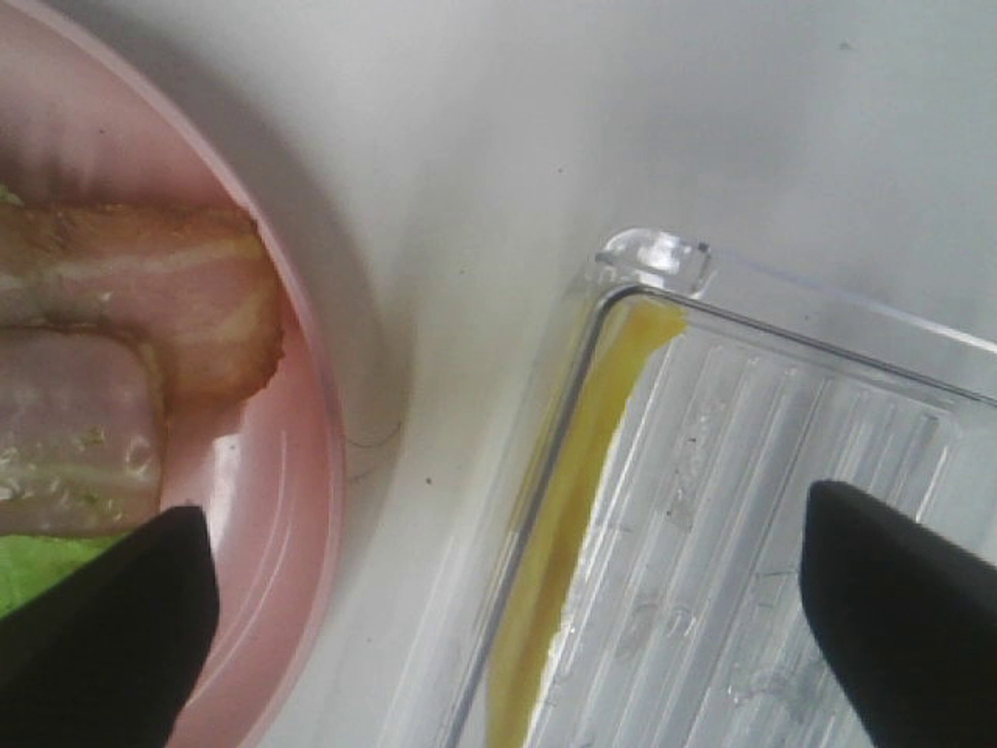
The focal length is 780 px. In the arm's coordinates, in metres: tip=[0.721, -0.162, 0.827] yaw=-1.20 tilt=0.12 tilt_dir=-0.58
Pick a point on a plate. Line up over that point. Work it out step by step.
Plate: at (88, 131)
Going straight down, the gripper lands at: (460, 373)
Error right in the picture ≈ -0.081 m
Error up in the picture ≈ 0.058 m
Picture right, in the arm's axes = (cos(yaw), sin(yaw)) = (cos(-1.20), sin(-1.20)) = (0.362, -0.932)
Picture up, in the arm's axes = (-sin(yaw), cos(yaw)) = (0.932, 0.362)
Move = error right × picture right + error up × picture up = -0.081 × (0.362, -0.932) + 0.058 × (0.932, 0.362) = (0.025, 0.096) m
New position = tip + move = (0.721, -0.162) + (0.025, 0.096) = (0.746, -0.066) m
Distance to move = √(0.025² + 0.096²) = 0.099 m
Lined up to begin with (within 0.02 m)? 0.099 ≥ 0.02, so no
